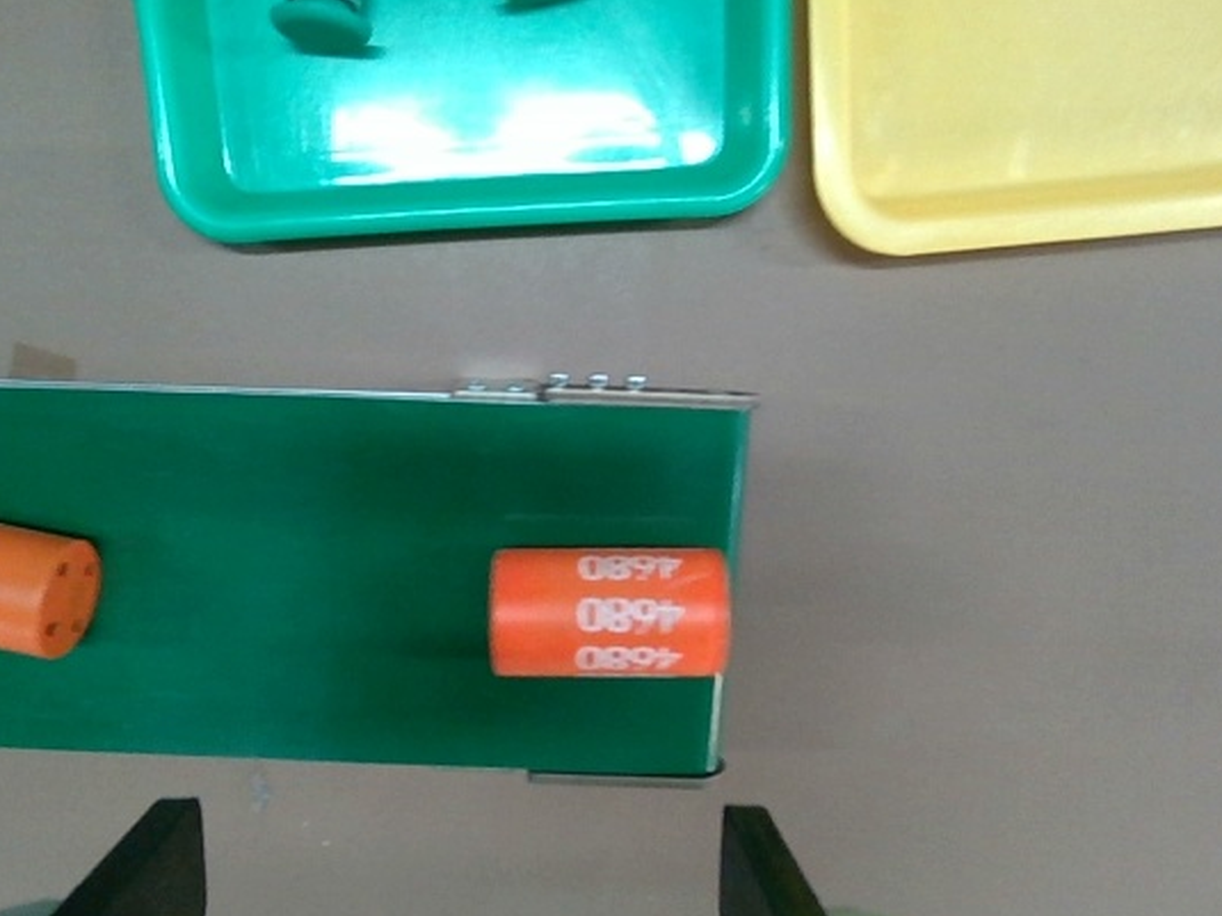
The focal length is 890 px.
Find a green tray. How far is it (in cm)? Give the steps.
Pixel: (631, 101)
Edge pixels: (149, 99), (789, 99)
Size in the image = 789 - 149 = 640 px
True size ≈ 25.2 cm
Distance from the camera = focal length * true size / size in the image = 890 * 25.2 / 640 = 35.0 cm
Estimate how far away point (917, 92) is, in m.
0.36
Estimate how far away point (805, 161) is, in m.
0.37
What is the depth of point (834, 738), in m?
0.43
